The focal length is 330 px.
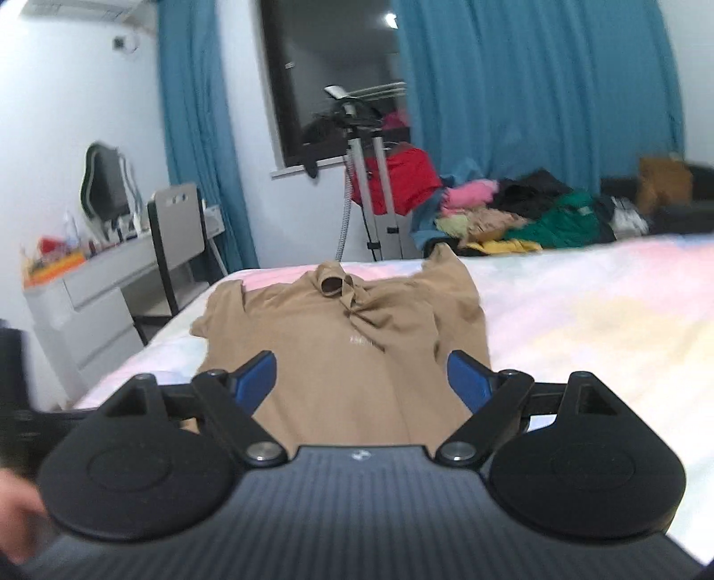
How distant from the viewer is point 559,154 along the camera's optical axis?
1.368m

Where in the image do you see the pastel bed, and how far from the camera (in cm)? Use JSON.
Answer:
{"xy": [580, 321], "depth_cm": 39.7}

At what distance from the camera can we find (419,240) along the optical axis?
4.753 feet

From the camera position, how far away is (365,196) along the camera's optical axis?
1175mm

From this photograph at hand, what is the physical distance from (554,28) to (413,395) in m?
1.796

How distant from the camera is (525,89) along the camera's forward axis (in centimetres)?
127.6

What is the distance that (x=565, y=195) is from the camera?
113.6 cm

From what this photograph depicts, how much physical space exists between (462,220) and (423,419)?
1.123 m

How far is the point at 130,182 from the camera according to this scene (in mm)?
1498

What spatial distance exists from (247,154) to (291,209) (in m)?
0.448

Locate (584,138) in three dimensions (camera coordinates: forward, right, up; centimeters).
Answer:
(127.5, 112.1, 70.0)

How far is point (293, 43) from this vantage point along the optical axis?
1.600 metres

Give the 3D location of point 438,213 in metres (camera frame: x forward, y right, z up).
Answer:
(1.438, 0.345, 0.286)

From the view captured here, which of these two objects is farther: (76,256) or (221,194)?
(221,194)

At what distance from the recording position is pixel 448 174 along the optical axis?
150.2 centimetres

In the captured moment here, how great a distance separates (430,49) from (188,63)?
1.426 meters

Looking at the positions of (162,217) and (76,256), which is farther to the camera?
(162,217)

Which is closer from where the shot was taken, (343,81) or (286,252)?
(343,81)
